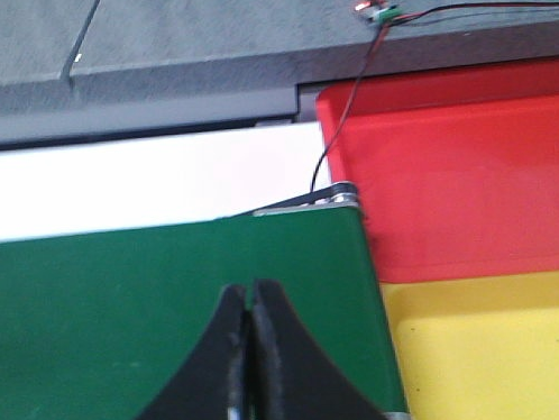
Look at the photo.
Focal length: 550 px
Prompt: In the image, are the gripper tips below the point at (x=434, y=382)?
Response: No.

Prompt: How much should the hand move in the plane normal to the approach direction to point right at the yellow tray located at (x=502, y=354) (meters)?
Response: Move the gripper 0.168m right and 0.170m down.

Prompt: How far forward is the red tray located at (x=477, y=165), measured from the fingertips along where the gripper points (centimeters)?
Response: Roughly 37.1cm.

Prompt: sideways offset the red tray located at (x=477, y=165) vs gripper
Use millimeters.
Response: About 209mm right.

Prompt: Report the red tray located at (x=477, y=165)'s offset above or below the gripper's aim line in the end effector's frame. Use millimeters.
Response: It's 96mm down.

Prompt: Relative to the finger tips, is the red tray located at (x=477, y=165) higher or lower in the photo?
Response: The red tray located at (x=477, y=165) is higher in the photo.

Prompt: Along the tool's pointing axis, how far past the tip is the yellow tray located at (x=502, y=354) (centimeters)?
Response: Approximately 20.3cm.

